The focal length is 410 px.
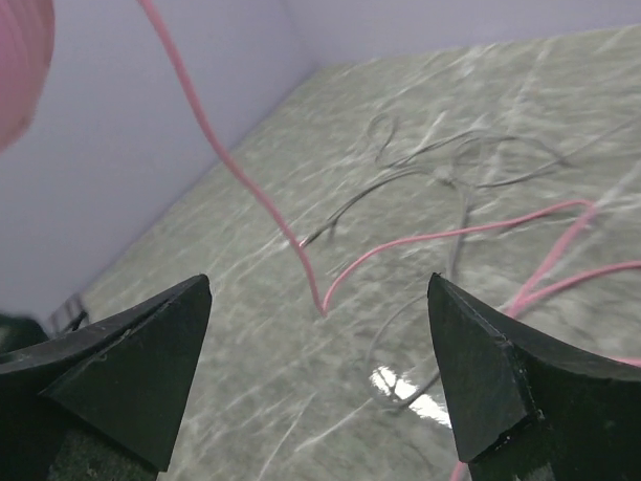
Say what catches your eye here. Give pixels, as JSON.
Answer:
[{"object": "pink cable", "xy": [258, 194]}]

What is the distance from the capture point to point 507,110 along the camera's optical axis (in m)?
0.49

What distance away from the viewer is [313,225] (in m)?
0.53

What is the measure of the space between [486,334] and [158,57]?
0.84m

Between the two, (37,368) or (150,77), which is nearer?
(37,368)

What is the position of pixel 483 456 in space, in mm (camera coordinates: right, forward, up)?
(37, 94, -50)

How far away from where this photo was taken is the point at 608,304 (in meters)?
0.28

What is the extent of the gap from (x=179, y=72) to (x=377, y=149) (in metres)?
0.45

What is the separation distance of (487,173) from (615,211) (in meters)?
0.13

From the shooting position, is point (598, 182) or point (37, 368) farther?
point (598, 182)

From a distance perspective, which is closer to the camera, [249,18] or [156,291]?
[156,291]

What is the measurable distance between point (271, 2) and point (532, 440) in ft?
3.21

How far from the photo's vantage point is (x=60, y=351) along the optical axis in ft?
0.27

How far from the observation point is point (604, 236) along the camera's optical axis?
31.8cm

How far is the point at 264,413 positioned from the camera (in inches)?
14.82

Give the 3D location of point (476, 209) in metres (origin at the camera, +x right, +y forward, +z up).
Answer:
(0.156, 0.407, 0.032)

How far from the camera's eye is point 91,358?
3.12 inches

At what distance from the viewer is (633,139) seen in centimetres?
36.4
